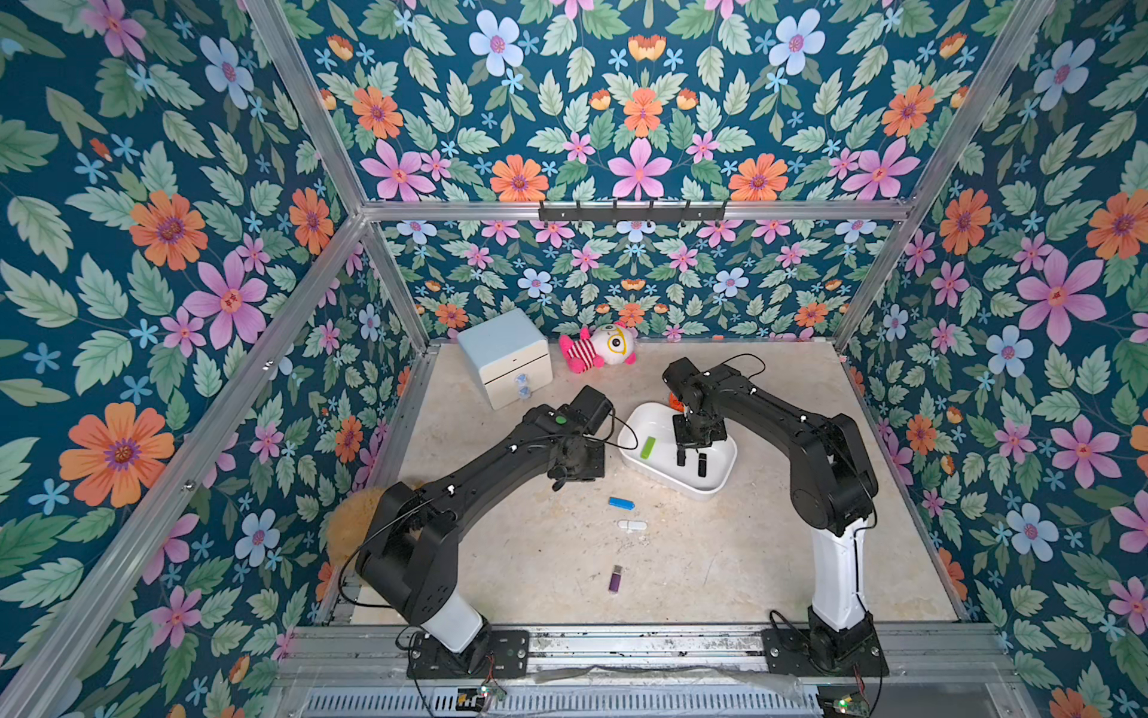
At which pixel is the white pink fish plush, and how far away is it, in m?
(601, 346), 1.119 m
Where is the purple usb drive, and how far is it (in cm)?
(614, 584), 82.8 cm
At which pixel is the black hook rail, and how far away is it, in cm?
(614, 214), 94.1 cm
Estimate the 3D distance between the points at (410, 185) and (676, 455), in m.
0.82
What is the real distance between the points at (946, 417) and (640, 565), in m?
0.69
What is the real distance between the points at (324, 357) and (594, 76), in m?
0.74
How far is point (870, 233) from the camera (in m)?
1.02
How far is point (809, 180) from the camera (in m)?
0.92
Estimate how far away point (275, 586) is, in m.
0.74
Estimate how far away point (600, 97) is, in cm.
79.2
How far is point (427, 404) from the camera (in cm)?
109.7
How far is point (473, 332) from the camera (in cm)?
103.1
